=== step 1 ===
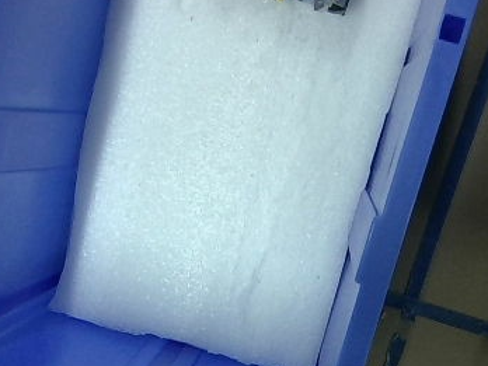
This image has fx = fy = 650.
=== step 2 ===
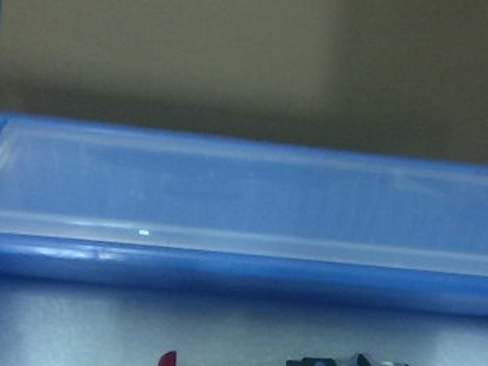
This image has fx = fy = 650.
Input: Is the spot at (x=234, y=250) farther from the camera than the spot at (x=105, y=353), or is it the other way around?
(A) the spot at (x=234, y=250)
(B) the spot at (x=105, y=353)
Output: (B)
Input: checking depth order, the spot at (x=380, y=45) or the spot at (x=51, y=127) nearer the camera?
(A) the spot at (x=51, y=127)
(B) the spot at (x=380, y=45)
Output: (A)
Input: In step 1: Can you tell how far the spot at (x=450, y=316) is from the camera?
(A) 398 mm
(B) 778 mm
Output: (A)
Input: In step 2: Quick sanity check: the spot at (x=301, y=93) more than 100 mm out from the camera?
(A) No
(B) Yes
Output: (B)
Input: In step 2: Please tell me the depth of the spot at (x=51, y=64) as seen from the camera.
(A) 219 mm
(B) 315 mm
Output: (A)
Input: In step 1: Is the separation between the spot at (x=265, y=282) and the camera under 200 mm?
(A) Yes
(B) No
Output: (B)
